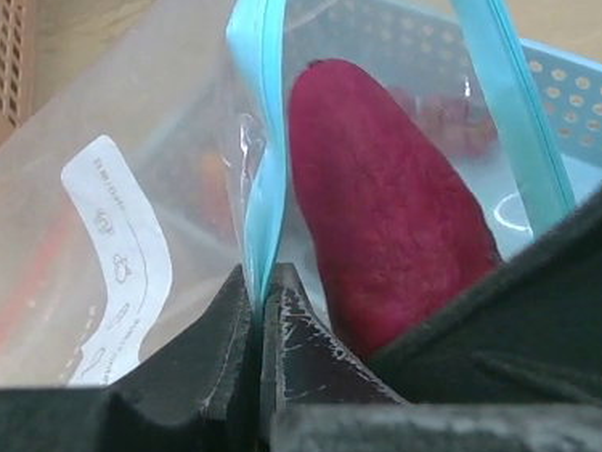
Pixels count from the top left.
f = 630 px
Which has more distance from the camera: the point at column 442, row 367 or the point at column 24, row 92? the point at column 24, row 92
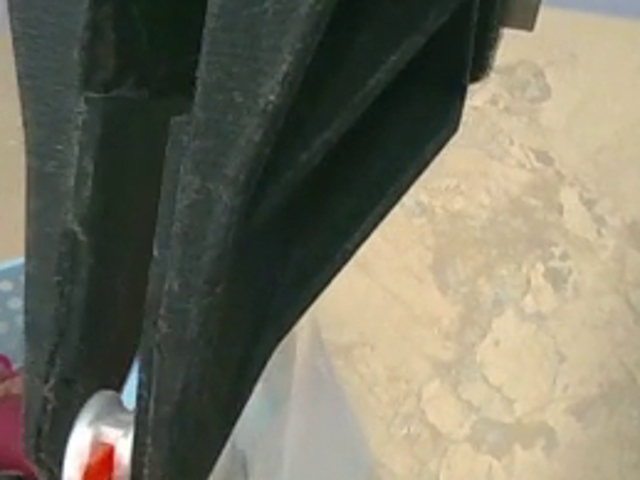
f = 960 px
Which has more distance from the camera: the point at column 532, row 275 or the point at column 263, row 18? the point at column 532, row 275
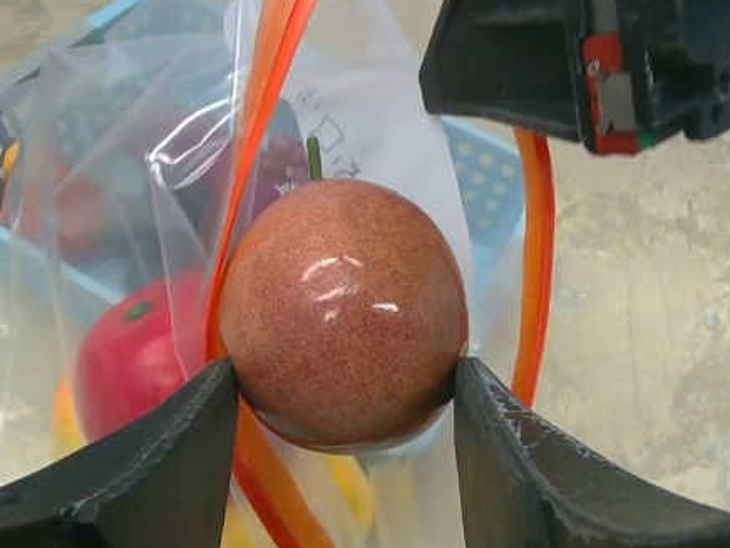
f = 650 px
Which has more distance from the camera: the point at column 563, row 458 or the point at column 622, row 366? the point at column 622, row 366
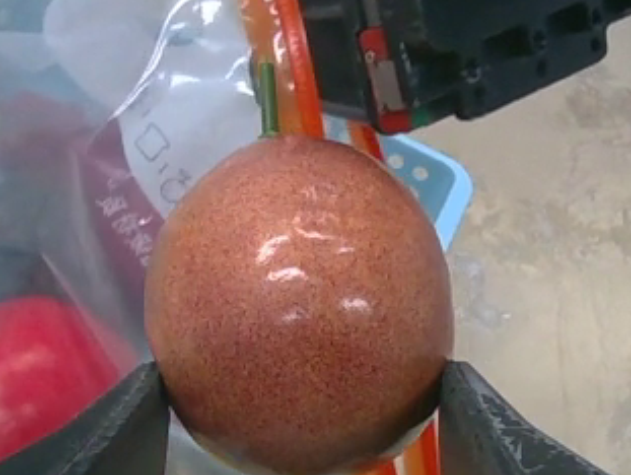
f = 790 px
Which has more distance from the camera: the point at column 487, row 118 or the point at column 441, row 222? the point at column 487, row 118
